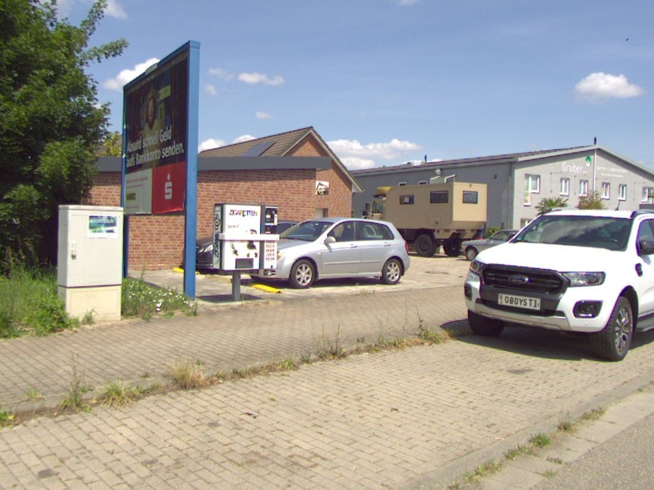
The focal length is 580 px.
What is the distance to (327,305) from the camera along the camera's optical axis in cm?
960

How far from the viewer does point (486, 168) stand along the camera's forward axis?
44.8 meters

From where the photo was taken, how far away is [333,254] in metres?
12.4

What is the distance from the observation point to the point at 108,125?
14.0m

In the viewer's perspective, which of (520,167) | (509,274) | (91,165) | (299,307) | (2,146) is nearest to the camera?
(509,274)

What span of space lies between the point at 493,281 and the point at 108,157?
10225mm

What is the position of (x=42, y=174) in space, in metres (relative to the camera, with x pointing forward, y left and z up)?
(10.95, 5.68, 1.36)

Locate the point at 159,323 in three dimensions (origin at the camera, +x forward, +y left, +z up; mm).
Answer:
(7231, 2134, -965)

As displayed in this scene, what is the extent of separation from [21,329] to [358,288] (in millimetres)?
7198

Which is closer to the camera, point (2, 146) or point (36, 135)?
point (2, 146)

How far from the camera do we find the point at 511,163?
43.2 metres

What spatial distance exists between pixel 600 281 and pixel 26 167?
10.1 m

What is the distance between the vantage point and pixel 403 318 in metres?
8.90

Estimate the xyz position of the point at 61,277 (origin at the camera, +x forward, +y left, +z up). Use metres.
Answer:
(6.89, 3.31, -0.40)

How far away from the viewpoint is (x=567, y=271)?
7.19 m

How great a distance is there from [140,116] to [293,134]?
67.1ft

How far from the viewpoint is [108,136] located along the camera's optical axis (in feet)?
46.0

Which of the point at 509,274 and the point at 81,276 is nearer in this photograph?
the point at 81,276

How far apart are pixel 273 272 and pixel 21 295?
18.1ft

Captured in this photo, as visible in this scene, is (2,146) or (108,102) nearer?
(2,146)

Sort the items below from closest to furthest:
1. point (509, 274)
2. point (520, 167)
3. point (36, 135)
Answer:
point (509, 274), point (36, 135), point (520, 167)

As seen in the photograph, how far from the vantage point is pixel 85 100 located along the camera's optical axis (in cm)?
1212

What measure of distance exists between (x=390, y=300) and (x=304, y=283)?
76.4 inches
